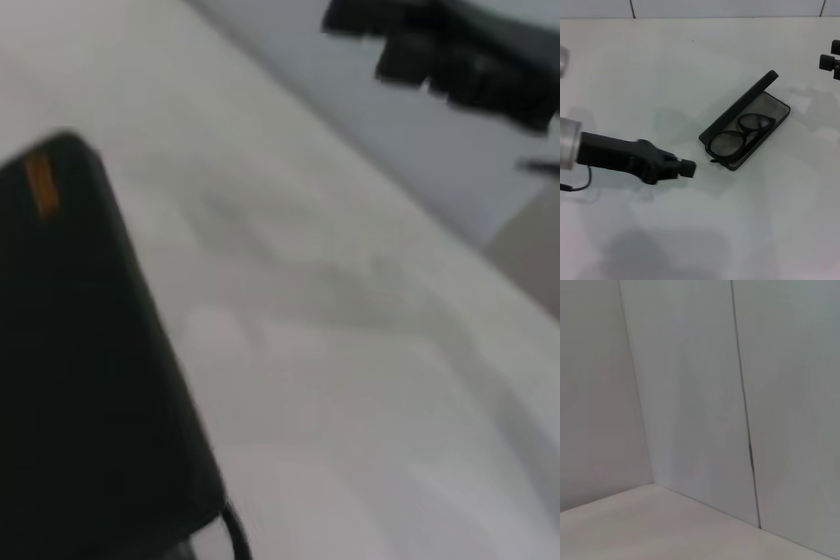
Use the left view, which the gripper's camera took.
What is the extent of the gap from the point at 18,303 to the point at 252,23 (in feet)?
2.038

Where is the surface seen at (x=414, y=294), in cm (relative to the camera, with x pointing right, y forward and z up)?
(9.8, 64.2, -1.1)

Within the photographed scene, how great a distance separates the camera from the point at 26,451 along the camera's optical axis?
24.7 centimetres

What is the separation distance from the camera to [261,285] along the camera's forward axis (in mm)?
501

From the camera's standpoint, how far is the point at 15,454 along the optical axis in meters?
0.248

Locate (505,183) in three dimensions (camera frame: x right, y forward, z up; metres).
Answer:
(0.205, 0.801, 0.088)

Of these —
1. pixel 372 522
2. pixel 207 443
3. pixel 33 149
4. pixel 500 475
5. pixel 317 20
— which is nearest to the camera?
pixel 207 443

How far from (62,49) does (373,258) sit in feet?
0.846

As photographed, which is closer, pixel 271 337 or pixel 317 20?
pixel 271 337

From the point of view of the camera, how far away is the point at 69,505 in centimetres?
23.3

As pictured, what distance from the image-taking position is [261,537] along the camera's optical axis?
34.0 centimetres

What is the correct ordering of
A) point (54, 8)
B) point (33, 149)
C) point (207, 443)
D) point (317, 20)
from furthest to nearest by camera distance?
point (317, 20), point (54, 8), point (33, 149), point (207, 443)

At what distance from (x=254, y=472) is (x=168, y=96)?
0.354 m

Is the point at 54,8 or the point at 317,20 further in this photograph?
the point at 317,20

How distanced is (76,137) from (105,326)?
84 mm

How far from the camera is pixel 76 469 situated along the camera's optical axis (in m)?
0.237

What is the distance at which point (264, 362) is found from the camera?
17.32 inches

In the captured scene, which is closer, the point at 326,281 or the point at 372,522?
the point at 372,522

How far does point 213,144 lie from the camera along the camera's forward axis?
2.054ft

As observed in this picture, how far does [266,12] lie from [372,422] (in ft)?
1.639

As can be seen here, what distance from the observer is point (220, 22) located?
0.859 metres

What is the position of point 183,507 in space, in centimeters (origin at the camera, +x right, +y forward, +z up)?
(-2.4, 21.9, -5.6)

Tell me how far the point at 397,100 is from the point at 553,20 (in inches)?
5.92
